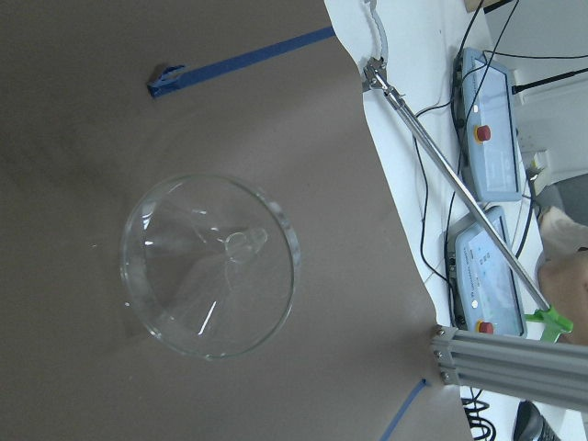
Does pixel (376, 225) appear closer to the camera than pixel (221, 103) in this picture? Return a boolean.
false
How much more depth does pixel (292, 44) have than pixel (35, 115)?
14.1 centimetres
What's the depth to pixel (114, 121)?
27.7 centimetres
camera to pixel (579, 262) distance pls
103.6 centimetres
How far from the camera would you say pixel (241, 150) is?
34.3 centimetres
